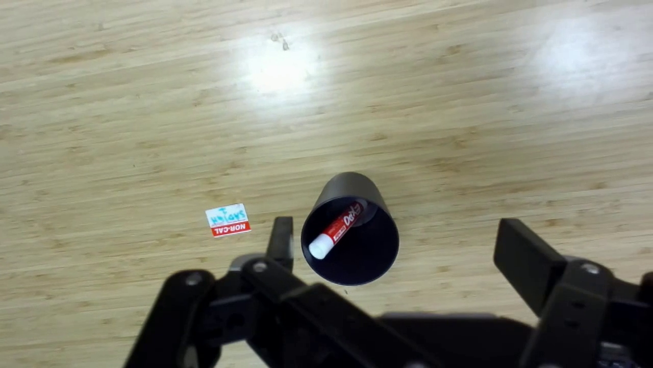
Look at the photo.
I'd like the distance from the camera to the red-and-white label. No need to be exact. Write numbers in words.

forty-seven centimetres

Quick one: is the red-and-white label under 2 centimetres wide?

no

